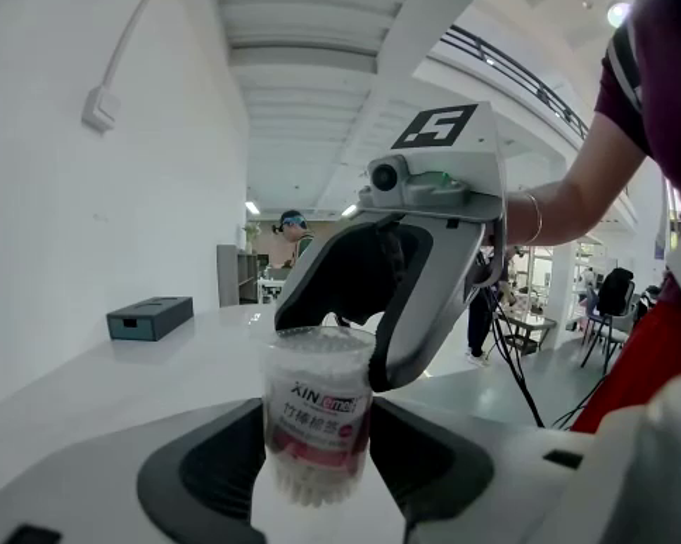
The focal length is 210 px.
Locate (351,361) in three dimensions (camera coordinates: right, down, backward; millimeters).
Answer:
(4, 32, -71)

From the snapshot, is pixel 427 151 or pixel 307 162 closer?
pixel 427 151

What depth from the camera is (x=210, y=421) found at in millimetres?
53

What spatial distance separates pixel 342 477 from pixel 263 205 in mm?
4735

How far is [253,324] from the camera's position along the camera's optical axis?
595mm

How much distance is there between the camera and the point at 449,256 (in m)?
0.10

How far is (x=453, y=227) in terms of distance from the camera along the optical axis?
0.11 metres

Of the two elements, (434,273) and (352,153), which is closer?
(434,273)

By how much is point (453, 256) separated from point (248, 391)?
0.32 metres

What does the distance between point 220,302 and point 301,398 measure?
4.700ft

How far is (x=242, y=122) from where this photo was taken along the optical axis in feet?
5.94

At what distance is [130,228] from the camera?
0.46 metres

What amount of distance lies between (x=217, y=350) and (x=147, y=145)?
2.357 feet

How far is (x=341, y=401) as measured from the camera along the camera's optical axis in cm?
6.6

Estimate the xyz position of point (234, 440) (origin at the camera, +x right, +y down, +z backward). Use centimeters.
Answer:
(-3.5, 5.7, -5.3)

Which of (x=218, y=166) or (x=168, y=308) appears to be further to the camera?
(x=218, y=166)

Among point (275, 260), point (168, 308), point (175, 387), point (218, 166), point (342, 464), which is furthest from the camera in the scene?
point (275, 260)

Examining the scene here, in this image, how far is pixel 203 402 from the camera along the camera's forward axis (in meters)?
0.23

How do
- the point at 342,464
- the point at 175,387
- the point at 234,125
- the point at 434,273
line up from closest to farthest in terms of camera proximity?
the point at 342,464
the point at 434,273
the point at 175,387
the point at 234,125

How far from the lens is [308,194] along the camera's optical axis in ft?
14.09

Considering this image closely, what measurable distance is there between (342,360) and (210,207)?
138.6 cm

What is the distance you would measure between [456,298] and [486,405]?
34.3 centimetres

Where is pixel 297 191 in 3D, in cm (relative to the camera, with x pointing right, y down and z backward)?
(-86.4, -168.4, -426.9)
